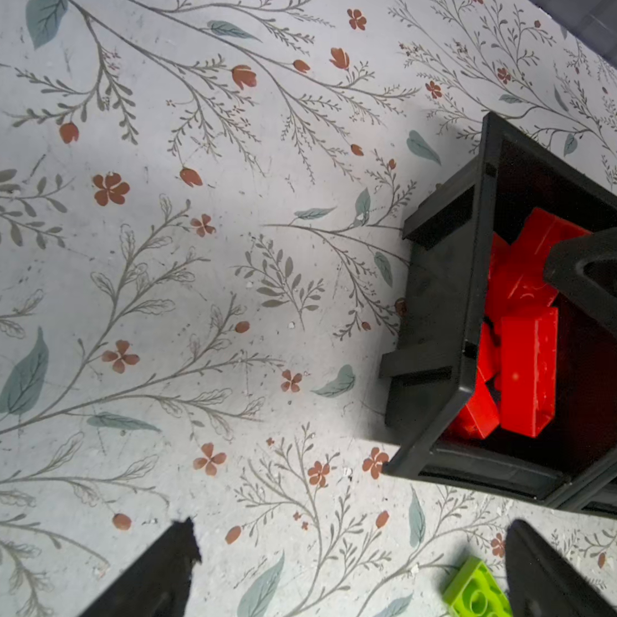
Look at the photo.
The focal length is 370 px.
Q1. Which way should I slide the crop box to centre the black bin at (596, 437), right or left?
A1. right

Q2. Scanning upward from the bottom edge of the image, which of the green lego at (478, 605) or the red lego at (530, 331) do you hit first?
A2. the green lego

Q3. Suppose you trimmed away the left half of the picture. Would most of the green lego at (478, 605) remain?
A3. yes

